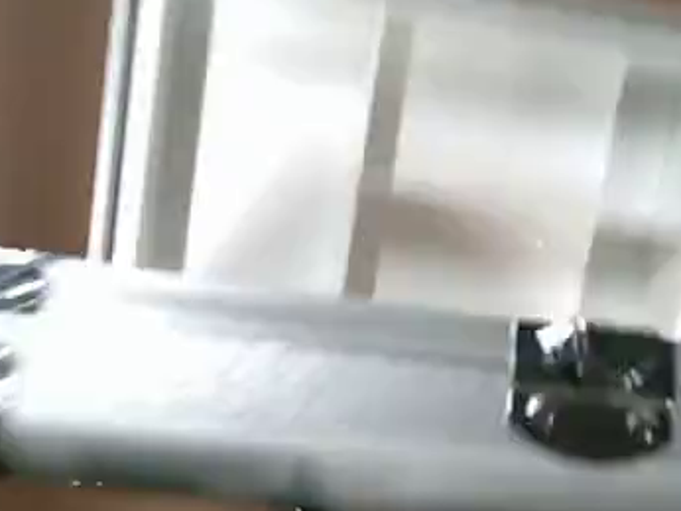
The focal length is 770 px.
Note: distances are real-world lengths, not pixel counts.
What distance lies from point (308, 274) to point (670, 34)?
0.184 m

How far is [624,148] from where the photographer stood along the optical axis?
13.06 inches

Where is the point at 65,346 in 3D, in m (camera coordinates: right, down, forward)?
(-0.048, 0.016, 0.133)

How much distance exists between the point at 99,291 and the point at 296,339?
0.119 ft

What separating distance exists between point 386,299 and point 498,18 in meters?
0.125

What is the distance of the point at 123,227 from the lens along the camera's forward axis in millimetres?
323

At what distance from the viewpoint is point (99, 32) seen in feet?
1.288

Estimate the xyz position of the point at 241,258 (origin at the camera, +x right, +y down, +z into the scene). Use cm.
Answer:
(-4.2, 0.2, 32.6)

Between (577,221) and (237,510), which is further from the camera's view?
(237,510)

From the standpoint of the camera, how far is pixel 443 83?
32.1 centimetres

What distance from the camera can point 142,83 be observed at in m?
0.308

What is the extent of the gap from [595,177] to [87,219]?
251 mm

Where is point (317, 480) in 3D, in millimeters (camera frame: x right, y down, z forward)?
(-4, 39, 129)

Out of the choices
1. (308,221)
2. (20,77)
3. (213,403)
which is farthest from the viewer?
(20,77)

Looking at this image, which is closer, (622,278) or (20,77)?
(622,278)

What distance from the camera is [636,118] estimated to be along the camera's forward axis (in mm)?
330

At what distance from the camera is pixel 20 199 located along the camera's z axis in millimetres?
394

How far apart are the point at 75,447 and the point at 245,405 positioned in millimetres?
29

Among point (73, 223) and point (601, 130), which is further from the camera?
point (73, 223)

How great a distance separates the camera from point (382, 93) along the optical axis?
0.320 metres

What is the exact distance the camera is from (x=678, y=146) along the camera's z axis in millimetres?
332

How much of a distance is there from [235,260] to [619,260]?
170 millimetres

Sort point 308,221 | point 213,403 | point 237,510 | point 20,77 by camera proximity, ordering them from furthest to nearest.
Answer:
point 237,510
point 20,77
point 308,221
point 213,403
